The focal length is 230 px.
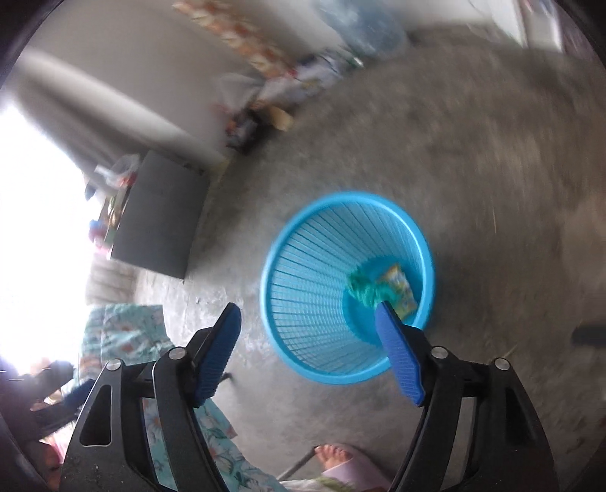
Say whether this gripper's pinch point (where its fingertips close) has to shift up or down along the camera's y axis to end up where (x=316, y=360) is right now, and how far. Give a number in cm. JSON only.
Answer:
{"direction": "down", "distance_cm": 12.8}

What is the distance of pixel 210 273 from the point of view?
0.91m

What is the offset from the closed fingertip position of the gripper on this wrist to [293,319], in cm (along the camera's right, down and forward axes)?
(-2.8, 8.0, 24.4)

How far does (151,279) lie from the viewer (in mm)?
1452

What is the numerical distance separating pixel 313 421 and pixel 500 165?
0.76 metres

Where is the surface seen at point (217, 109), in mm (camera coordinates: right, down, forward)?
(-491, -741, 1012)

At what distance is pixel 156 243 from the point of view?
0.93 m

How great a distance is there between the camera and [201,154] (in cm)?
108.7

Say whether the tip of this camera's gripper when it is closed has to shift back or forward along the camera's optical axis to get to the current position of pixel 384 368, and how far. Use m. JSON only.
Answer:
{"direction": "forward", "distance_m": 0.105}

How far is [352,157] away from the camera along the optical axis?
2.094 ft

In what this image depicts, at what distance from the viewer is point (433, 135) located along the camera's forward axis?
49.9 centimetres

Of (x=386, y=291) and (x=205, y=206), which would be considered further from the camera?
(x=205, y=206)

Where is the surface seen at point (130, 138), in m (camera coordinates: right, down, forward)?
(-1.041, -0.641, 0.934)

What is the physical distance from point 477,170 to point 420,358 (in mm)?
535

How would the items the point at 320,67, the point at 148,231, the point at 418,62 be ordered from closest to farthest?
the point at 418,62
the point at 320,67
the point at 148,231

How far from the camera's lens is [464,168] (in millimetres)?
433

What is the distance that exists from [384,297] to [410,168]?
327 millimetres

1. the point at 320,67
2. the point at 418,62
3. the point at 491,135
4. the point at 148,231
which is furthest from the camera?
the point at 148,231

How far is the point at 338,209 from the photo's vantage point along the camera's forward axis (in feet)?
1.18

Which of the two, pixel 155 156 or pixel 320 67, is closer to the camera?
pixel 320 67

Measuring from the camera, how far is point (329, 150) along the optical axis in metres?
0.70

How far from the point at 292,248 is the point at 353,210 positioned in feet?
0.38

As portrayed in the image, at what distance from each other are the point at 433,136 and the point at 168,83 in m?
1.18

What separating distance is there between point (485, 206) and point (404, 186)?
0.678 feet

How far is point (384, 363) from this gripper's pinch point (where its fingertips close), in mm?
167

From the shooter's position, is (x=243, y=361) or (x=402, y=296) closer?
(x=402, y=296)

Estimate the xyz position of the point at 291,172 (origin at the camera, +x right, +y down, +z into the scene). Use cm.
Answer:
(-6.3, -26.5, 77.9)
